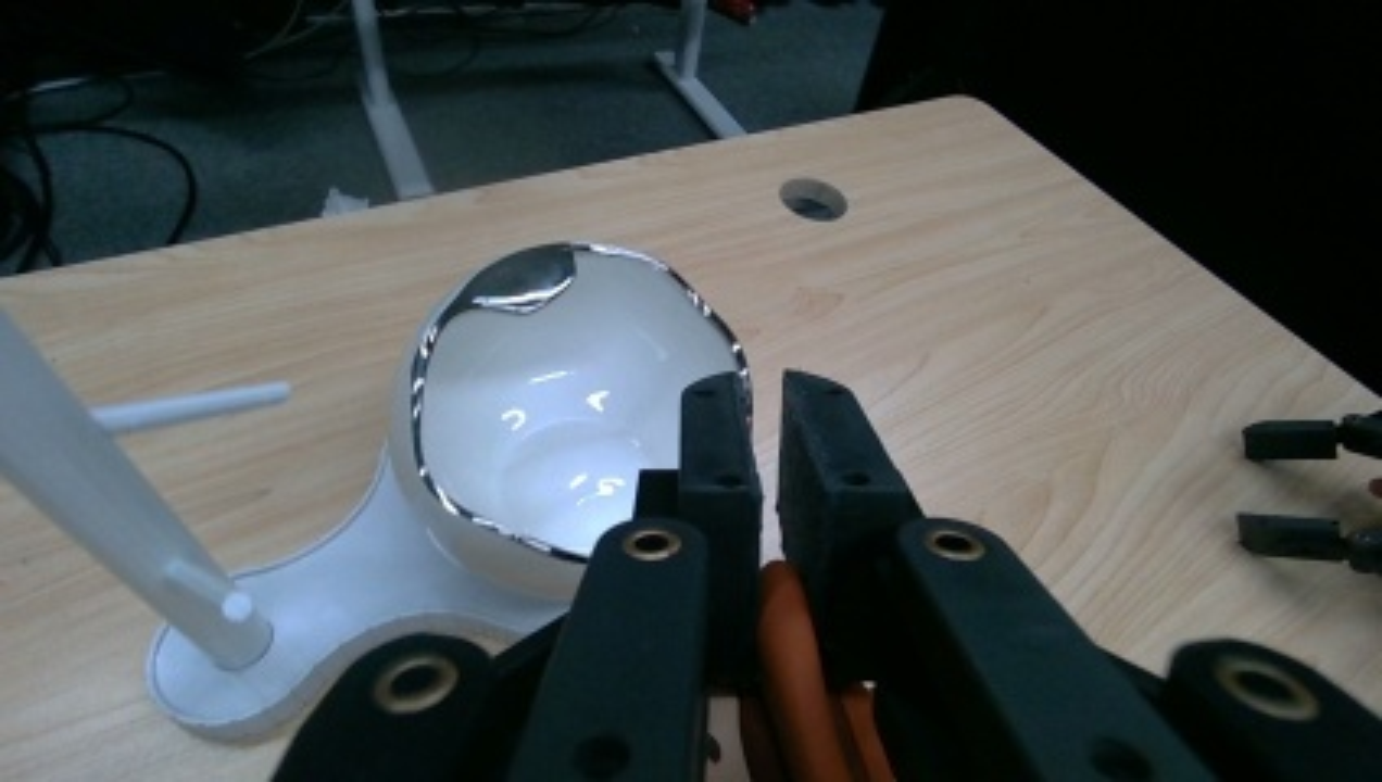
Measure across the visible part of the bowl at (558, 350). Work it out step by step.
Real size ≈ 13.4 cm
Edges: (431, 533), (666, 267)
Apparent size = √((666 - 431)² + (533 - 267)²) = 355 px
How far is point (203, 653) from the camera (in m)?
0.241
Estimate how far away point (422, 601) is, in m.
0.274
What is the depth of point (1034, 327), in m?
0.456
